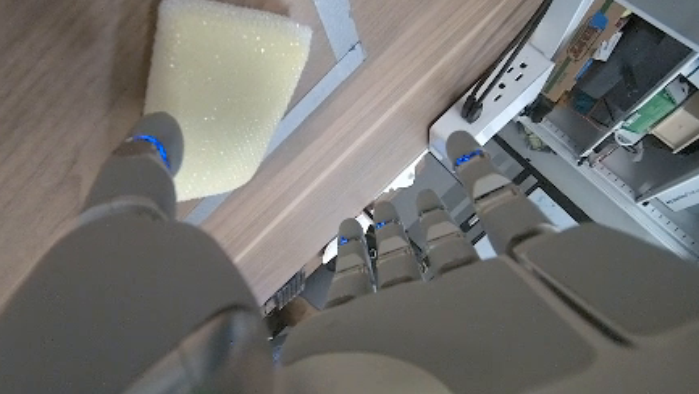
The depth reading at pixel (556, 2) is 1.34 m.
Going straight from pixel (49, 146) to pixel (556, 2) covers 1.60 m.
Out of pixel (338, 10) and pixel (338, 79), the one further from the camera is pixel (338, 79).
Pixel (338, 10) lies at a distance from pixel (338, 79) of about 0.05 m.
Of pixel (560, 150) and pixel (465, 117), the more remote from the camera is pixel (560, 150).
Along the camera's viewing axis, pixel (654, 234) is 1.82 m out.
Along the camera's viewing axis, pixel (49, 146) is 0.13 m out.
